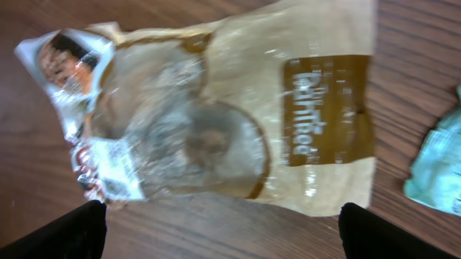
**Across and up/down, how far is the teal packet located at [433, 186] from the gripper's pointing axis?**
130 millimeters right / 24 millimeters down

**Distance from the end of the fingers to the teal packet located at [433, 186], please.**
141 millimeters

